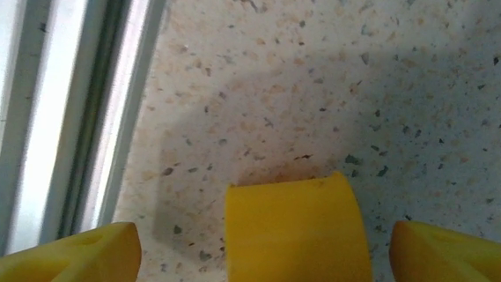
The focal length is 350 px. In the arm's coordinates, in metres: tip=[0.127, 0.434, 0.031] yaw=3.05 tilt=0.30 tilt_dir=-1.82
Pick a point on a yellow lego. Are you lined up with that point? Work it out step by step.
Yellow lego: pixel (295, 240)
Spot straight below the gripper: (264, 239)
Gap right in the image ≈ 0.007 m
Gap up in the image ≈ 0.005 m
Image right, in the arm's axes = (cos(yaw), sin(yaw)) = (cos(3.05), sin(3.05)) = (-0.996, 0.091)
Image up, in the arm's axes = (-sin(yaw), cos(yaw)) = (-0.091, -0.996)
Move = gap right × image right + gap up × image up = 0.007 × (-0.996, 0.091) + 0.005 × (-0.091, -0.996) = (-0.007, -0.004) m
New position = tip + move = (0.127, 0.434) + (-0.007, -0.004) = (0.120, 0.430) m
Distance to move = √((-0.007)² + (-0.004)²) = 0.008 m
Lined up (within 0.02 m)? 0.008 < 0.02, so yes
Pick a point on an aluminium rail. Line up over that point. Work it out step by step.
Aluminium rail: pixel (91, 72)
Spot straight below the gripper: (264, 239)
Gap right in the image ≈ -0.051 m
Gap up in the image ≈ 0.044 m
Image right, in the arm's axes = (cos(yaw), sin(yaw)) = (cos(3.05), sin(3.05)) = (-0.996, 0.091)
Image up, in the arm's axes = (-sin(yaw), cos(yaw)) = (-0.091, -0.996)
Move = gap right × image right + gap up × image up = -0.051 × (-0.996, 0.091) + 0.044 × (-0.091, -0.996) = (0.047, -0.048) m
New position = tip + move = (0.127, 0.434) + (0.047, -0.048) = (0.174, 0.386) m
Distance to move = √(0.047² + (-0.048)²) = 0.067 m
Already lined up (within 0.02 m)? 0.067 ≥ 0.02, so no
